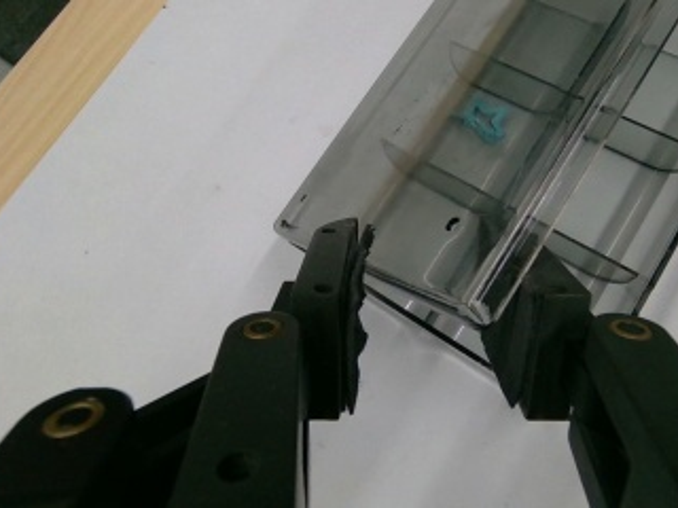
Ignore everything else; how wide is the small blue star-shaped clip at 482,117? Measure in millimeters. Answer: 22 mm.
